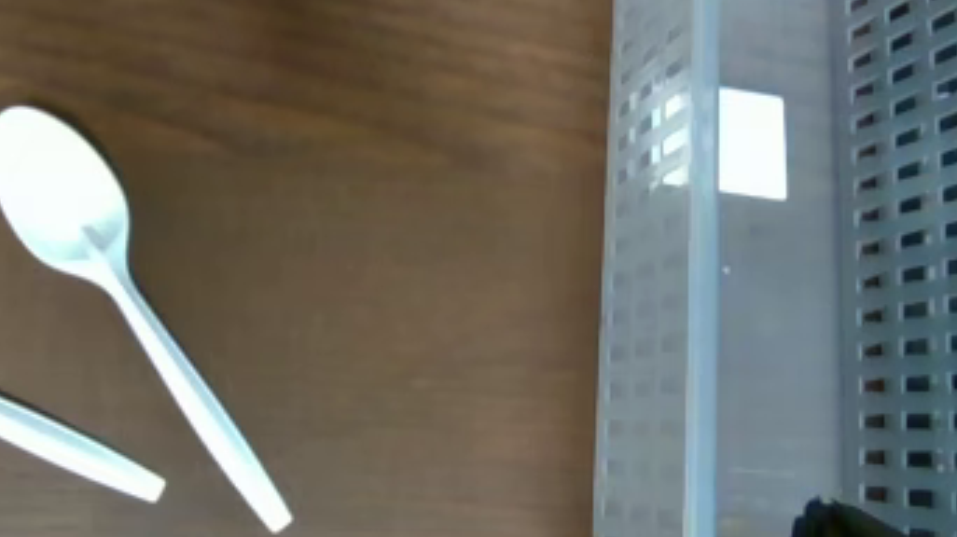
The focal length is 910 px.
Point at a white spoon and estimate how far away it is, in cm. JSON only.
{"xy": [57, 188], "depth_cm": 31.4}
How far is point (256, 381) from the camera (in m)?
0.319
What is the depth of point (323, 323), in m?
0.328
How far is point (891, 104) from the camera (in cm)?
36.0
